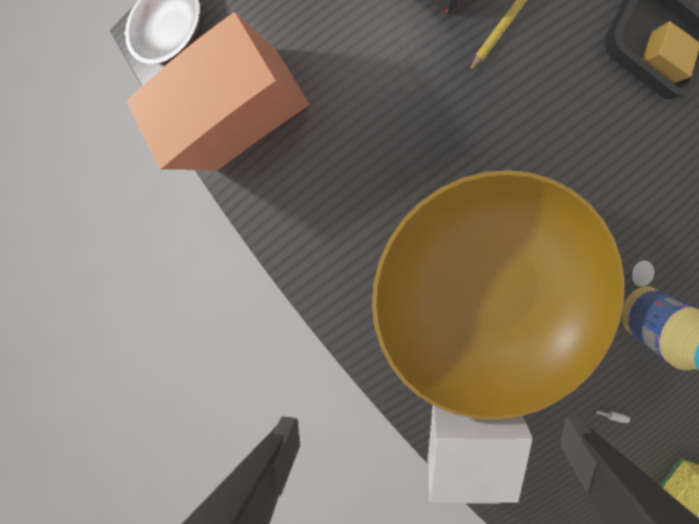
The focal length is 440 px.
1. Which of these is nearer to the robot's fingertips: the bowl near <498, 295> or the plug?
(A) the bowl
(B) the plug
A
2. Operator check: the pen left or right of TCP?
(A) right
(B) left
A
3. how far sideways is the block near <216, 99> from the tool tip
(A) left by 13.5 cm
(B) right by 13.5 cm
A
4. In the image from the wrist camera, what shift lines the gripper up on the coin?
(A) right by 20.7 cm, then up by 0.1 cm
(B) left by 20.7 cm, then up by 0.1 cm
A
5. what in-plane offset gets the end effector aligned with the box near <477, 458> in the wrist cam view
(A) right by 4.7 cm, then down by 13.3 cm
(B) left by 4.7 cm, then up by 13.3 cm
(C) right by 4.7 cm, then up by 13.3 cm
(D) left by 4.7 cm, then down by 13.3 cm
A
6. Is the bottle located on the left relative to the gripper in this image?
(A) Yes
(B) No
B
7. What depth would a depth sensor at the camera report for the box near <477, 458>?
(A) 31.2 cm
(B) 53.8 cm
(C) 10.5 cm
(D) 18.1 cm
A
